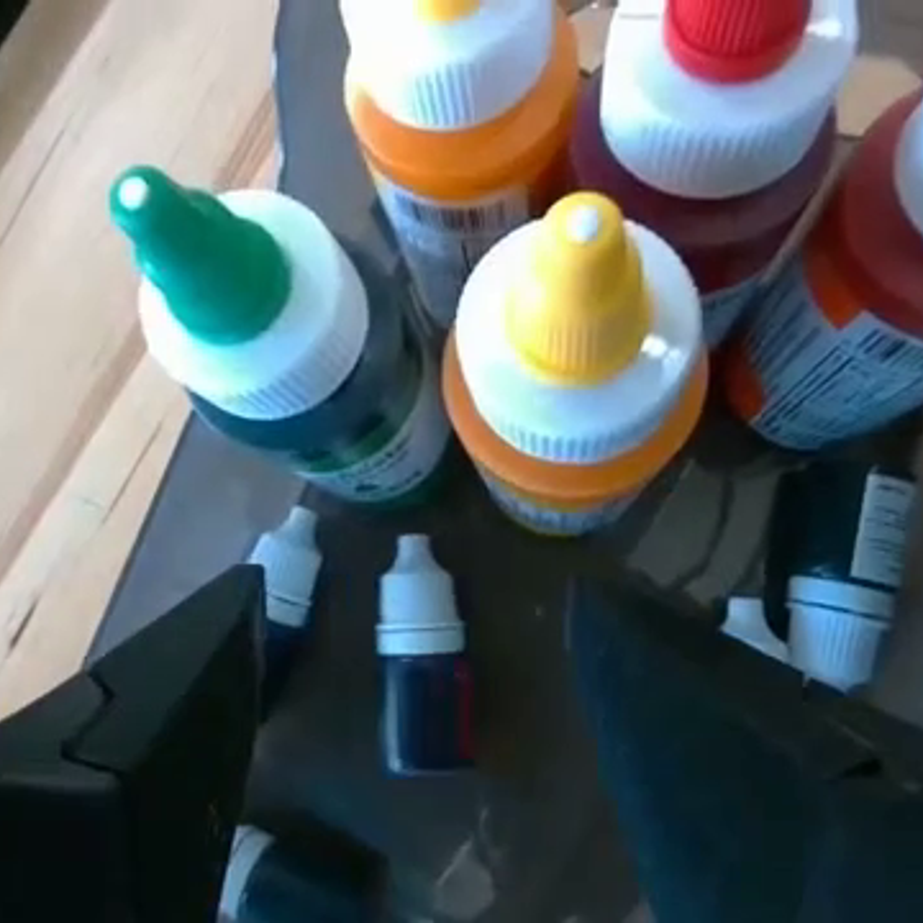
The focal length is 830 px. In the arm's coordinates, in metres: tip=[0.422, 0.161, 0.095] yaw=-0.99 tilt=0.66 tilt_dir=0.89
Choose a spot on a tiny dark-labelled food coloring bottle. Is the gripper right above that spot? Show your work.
Tiny dark-labelled food coloring bottle: at (429, 747)
Where the gripper would land: (484, 648)
Offset right in the image ≈ -0.010 m
Offset up in the image ≈ -0.021 m
Image right, in the arm's axes = (cos(yaw), sin(yaw)) = (cos(-0.99), sin(-0.99)) = (0.549, -0.836)
Image up, in the arm's axes = (-sin(yaw), cos(yaw)) = (0.836, 0.549)
Move = offset right * image right + offset up * image up = -0.010 * (0.549, -0.836) + (-0.021) * (0.836, 0.549) = (-0.023, -0.003) m
New position = tip + move = (0.422, 0.161) + (-0.023, -0.003) = (0.399, 0.158) m
Distance to move = sqrt((-0.023)^2 + (-0.003)^2) = 0.023 m
Lined up (within 0.02 m)? 0.023 >= 0.02, so no
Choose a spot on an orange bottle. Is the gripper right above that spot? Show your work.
Orange bottle: at (462, 65)
Where the gripper would land: (484, 648)
Offset right in the image ≈ 0.009 m (measured in the arm's xy plane; from this camera angle, the point appears left of the landing spot)
Offset up in the image ≈ 0.066 m
Image right, in the arm's axes = (cos(yaw), sin(yaw)) = (cos(-0.99), sin(-0.99)) = (0.549, -0.836)
Image up, in the arm's axes = (-sin(yaw), cos(yaw)) = (0.836, 0.549)
Move = offset right * image right + offset up * image up = 0.009 * (0.549, -0.836) + 0.066 * (0.836, 0.549) = (0.060, 0.029) m
New position = tip + move = (0.422, 0.161) + (0.060, 0.029) = (0.482, 0.190) m
Distance to move = sqrt(0.060^2 + 0.029^2) = 0.067 m
Lined up (within 0.02 m)? 0.067 >= 0.02, so no
